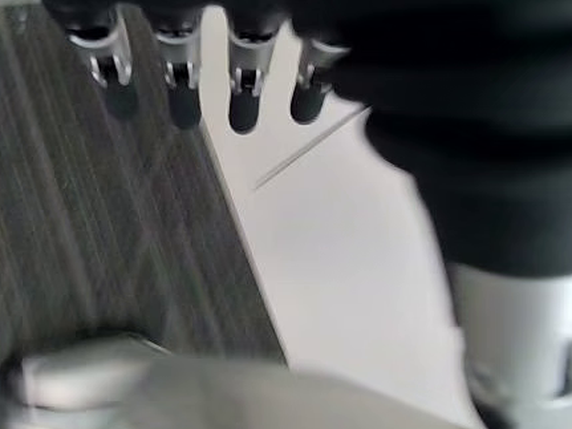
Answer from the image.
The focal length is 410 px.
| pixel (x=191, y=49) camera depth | 15 centimeters |
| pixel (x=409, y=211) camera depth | 40 centimeters |
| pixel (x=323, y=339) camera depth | 61 centimeters |
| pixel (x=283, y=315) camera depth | 69 centimeters |
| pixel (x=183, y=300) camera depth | 61 centimeters |
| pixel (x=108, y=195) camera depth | 61 centimeters |
